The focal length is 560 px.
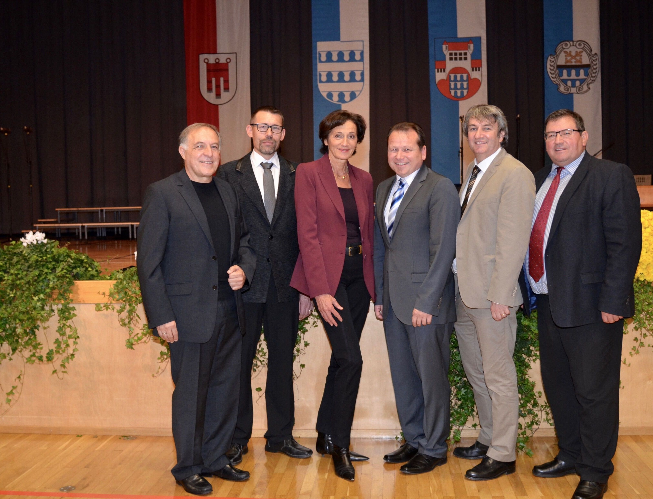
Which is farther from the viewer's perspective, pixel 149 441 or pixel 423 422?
pixel 149 441

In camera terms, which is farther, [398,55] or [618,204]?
[398,55]

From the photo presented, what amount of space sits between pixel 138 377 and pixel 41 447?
0.63m

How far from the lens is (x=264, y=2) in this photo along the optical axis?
1040 cm

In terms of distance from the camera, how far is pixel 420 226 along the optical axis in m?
2.65

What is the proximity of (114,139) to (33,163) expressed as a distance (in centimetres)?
183

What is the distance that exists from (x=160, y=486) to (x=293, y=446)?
0.69 meters

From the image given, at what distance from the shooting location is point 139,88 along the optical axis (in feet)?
36.4

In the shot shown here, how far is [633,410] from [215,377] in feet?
7.66

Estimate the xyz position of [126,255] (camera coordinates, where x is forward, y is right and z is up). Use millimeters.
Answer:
(6988, -2495, -80)

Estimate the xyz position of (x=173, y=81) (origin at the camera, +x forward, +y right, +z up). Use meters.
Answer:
(10.90, -2.98, 3.26)

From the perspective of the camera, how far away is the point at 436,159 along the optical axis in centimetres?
993

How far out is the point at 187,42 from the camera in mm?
10477

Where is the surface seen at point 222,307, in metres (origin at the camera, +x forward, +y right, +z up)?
(2.62, -0.49, -0.27)

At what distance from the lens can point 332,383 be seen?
2.92 metres

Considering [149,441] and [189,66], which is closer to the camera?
[149,441]

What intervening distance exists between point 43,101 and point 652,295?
11.7m

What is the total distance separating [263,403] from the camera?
131 inches

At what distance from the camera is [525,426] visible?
122 inches

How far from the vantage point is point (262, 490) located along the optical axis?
2602 mm

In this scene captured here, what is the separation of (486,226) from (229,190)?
4.06 feet

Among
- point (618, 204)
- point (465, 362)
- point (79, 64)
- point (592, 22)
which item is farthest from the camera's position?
point (79, 64)

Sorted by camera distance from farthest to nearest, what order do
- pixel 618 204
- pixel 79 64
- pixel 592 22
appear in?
pixel 79 64 > pixel 592 22 > pixel 618 204
